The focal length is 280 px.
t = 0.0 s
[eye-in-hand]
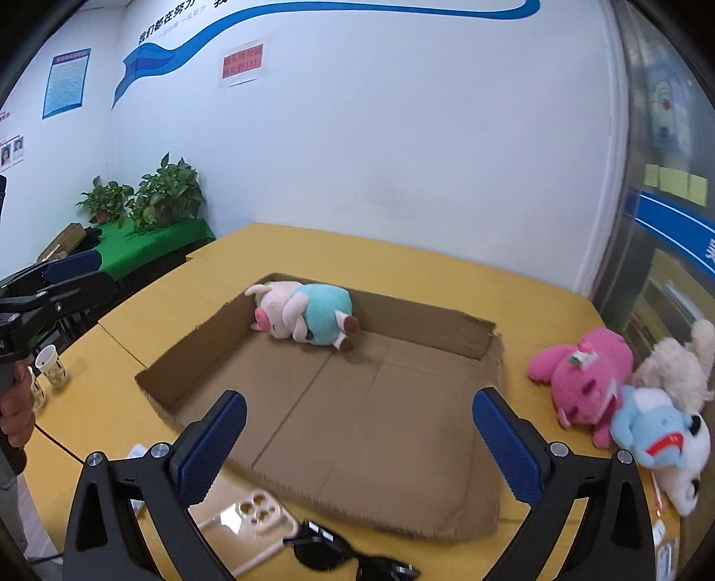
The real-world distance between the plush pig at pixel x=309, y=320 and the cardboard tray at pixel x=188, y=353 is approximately 20 centimetres.
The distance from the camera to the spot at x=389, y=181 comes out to 82 centimetres.
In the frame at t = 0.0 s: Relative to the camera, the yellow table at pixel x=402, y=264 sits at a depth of 78 centimetres.
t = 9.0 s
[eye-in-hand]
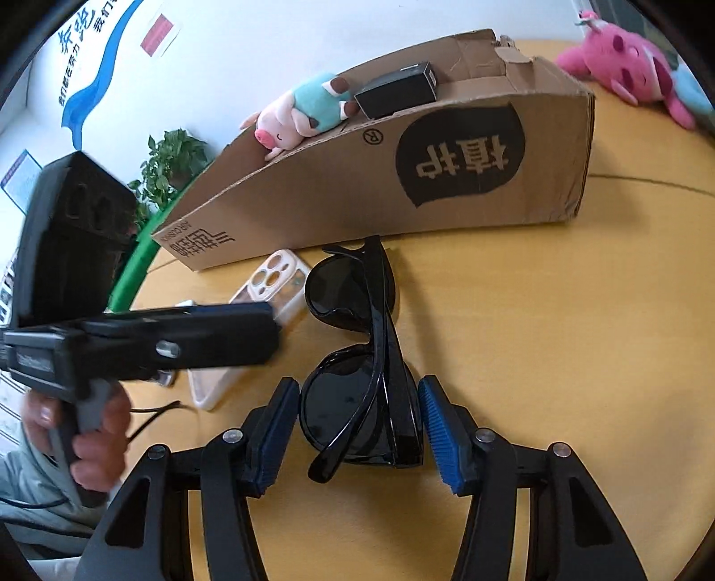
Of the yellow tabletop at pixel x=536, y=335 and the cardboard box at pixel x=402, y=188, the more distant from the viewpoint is the cardboard box.
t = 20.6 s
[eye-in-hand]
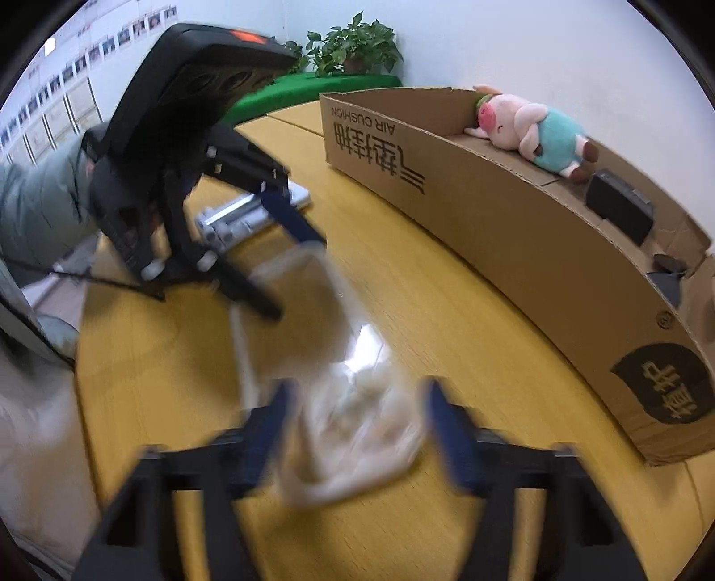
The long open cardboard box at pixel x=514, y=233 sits 14 centimetres from the camera.
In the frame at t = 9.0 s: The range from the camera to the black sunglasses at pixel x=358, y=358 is 13 centimetres.
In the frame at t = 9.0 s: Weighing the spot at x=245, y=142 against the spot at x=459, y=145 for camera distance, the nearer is the spot at x=459, y=145.
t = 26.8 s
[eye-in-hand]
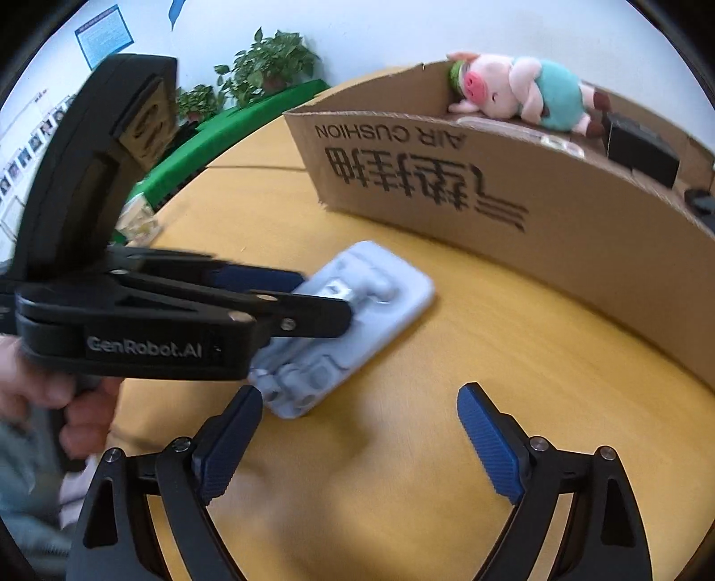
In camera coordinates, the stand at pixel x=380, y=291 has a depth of 13 centimetres.
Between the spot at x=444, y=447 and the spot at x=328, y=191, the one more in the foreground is the spot at x=444, y=447.
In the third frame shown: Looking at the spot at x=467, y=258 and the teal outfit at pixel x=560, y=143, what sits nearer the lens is the spot at x=467, y=258.
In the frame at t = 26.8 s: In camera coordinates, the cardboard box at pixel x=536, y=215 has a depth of 10 centimetres.
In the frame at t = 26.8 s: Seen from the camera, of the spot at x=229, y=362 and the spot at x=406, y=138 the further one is the spot at x=406, y=138.
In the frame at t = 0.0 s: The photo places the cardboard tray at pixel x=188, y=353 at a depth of 36 centimetres.
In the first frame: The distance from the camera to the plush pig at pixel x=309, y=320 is 43 centimetres.
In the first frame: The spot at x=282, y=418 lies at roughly 34 centimetres from the camera.
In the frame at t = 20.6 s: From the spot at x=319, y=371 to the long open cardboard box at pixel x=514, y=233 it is 14 centimetres.
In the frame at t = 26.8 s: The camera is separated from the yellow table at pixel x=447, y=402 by 12 centimetres.
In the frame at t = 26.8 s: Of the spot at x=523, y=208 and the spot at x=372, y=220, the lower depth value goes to the spot at x=523, y=208.
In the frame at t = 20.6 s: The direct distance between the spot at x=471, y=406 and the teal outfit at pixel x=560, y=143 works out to 35 centimetres.
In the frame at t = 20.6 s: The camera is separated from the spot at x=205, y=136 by 14 centimetres.
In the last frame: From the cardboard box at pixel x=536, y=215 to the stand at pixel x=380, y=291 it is 8 centimetres.
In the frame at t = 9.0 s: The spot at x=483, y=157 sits 11 centimetres from the camera.
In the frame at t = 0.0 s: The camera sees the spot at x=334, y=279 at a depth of 68 centimetres.
